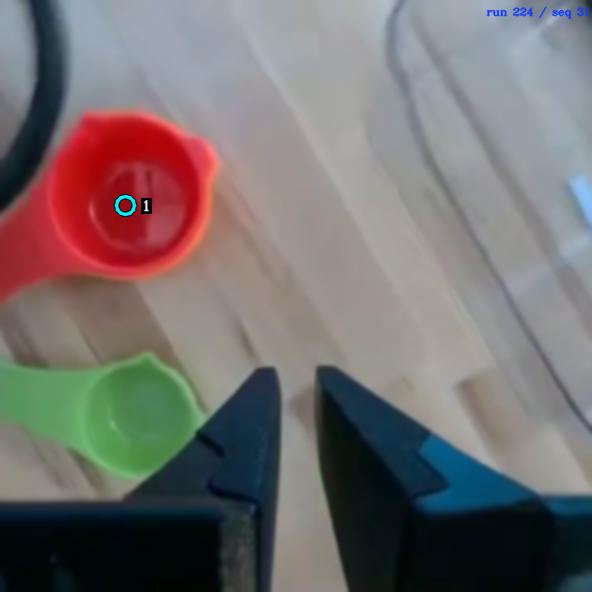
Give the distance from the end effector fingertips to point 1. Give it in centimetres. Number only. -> 23.1
